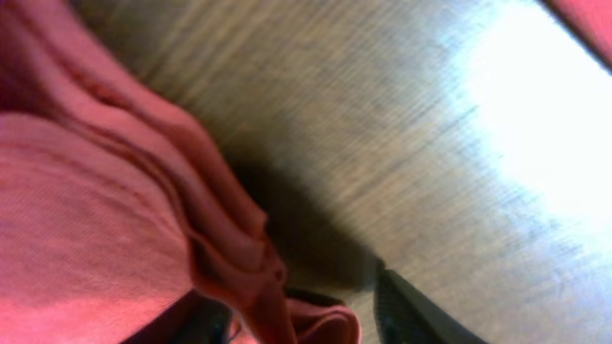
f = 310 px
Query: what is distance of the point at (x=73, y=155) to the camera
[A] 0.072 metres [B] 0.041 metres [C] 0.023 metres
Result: [A] 0.072 metres
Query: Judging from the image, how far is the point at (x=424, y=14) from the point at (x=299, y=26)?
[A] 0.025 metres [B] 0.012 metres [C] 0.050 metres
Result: [A] 0.025 metres
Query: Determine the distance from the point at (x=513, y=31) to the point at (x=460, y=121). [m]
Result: 0.021 metres.
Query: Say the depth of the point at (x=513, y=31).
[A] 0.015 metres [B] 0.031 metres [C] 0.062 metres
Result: [C] 0.062 metres
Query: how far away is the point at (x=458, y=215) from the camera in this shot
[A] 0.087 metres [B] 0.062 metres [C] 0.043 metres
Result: [A] 0.087 metres
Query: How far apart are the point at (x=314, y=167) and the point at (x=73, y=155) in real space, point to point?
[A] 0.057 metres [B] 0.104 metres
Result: [A] 0.057 metres
